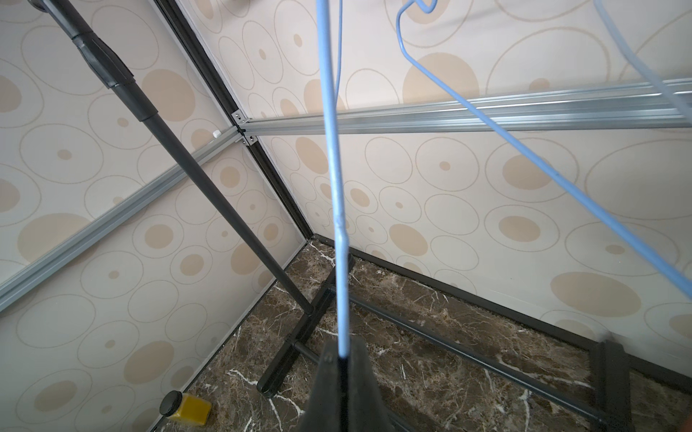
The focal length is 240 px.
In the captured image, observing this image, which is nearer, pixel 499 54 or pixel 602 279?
pixel 499 54

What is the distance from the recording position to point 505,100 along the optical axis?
27.2 centimetres

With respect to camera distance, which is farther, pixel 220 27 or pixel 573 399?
pixel 220 27

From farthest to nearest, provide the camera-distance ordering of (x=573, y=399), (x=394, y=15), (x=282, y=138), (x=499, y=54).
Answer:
1. (x=282, y=138)
2. (x=573, y=399)
3. (x=394, y=15)
4. (x=499, y=54)

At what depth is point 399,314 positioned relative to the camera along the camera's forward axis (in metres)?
0.59

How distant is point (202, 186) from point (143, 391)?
60.9 cm

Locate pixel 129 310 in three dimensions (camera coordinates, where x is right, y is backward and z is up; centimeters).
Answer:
(-51.7, -57.7, -21.6)

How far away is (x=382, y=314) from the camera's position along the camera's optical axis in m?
0.57

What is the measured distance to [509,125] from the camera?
281 millimetres

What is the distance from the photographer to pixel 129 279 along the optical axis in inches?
22.36

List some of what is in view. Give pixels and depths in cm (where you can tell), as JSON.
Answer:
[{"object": "black cap", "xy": [170, 404], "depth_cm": 51.7}, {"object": "blue hanger", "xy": [333, 168]}]

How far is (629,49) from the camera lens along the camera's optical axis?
211 millimetres

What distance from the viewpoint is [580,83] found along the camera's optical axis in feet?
0.80

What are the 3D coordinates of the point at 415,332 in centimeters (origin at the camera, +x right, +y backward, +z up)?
(15.1, -52.0, -23.7)

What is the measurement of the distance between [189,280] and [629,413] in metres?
0.90

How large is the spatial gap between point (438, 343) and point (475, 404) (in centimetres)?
10.4

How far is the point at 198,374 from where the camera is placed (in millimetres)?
672

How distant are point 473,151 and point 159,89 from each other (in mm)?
667
